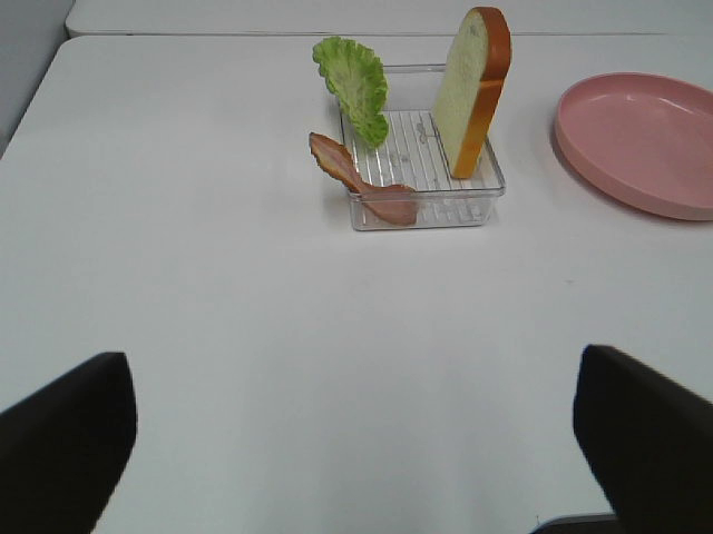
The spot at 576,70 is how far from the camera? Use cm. 66.6
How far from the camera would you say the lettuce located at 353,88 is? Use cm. 55.5
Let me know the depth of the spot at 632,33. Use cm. 72.7
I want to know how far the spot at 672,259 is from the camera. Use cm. 47.9
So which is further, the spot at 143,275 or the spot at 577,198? spot at 577,198
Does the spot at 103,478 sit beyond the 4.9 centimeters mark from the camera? Yep
